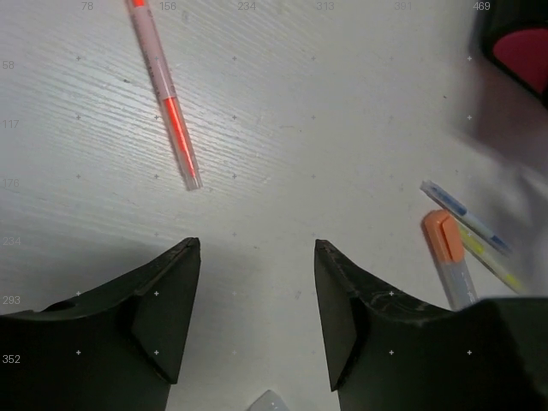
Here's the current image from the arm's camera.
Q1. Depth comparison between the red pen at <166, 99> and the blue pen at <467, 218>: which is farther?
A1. the blue pen

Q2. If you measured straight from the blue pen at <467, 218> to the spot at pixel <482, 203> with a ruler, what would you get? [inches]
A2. 1.3 inches

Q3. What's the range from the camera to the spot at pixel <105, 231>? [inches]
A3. 7.2 inches

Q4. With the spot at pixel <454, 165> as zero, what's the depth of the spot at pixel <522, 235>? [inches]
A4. 2.1 inches

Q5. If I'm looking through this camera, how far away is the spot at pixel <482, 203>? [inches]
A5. 12.6 inches

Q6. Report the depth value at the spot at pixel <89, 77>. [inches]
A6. 6.8 inches

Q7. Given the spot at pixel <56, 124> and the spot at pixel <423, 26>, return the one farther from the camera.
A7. the spot at pixel <423, 26>

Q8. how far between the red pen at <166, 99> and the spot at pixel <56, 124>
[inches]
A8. 2.2 inches

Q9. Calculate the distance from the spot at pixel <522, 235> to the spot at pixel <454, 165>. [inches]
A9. 5.3 inches

